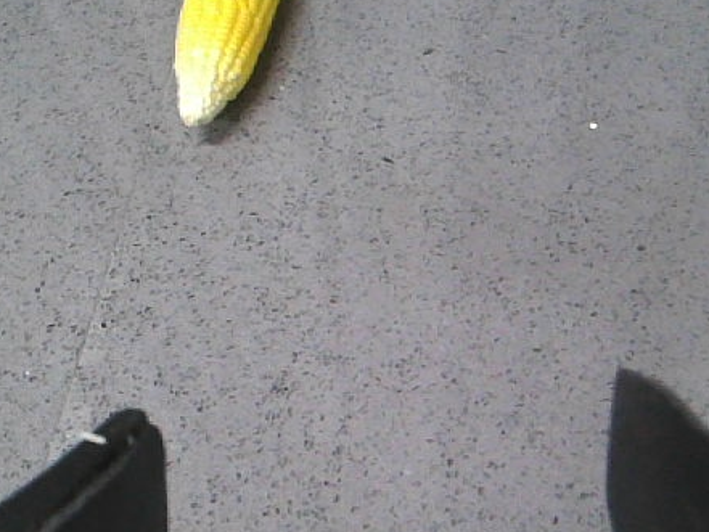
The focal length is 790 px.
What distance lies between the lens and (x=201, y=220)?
37.0 cm

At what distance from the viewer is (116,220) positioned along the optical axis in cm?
37.2

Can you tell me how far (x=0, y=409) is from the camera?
315 mm

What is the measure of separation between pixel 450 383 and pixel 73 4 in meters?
0.34

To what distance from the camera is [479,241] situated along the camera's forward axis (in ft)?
1.16

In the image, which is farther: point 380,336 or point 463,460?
point 380,336

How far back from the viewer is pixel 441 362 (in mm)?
316

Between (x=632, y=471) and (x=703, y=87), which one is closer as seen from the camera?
(x=632, y=471)

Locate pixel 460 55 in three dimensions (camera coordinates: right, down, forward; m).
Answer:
(0.059, -0.117, 0.436)

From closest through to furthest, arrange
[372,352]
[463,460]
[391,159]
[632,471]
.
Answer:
[632,471] → [463,460] → [372,352] → [391,159]

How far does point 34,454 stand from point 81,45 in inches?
9.95

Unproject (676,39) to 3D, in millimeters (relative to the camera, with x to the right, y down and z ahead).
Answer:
(178, -126, 434)

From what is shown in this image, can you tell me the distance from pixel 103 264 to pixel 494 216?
177 millimetres

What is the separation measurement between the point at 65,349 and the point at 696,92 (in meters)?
0.33

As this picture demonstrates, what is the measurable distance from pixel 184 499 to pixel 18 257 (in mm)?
145

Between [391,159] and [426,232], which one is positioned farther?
[391,159]

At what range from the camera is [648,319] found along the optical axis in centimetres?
32.3

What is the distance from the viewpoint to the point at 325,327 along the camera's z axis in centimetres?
32.9

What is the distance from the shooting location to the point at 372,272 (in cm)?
34.6

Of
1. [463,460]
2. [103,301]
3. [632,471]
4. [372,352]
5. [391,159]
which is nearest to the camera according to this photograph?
[632,471]

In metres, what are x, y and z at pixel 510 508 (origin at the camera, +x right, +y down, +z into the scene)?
(0.054, 0.085, 0.279)

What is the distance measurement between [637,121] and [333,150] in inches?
6.06

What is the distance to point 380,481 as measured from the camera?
0.29 meters
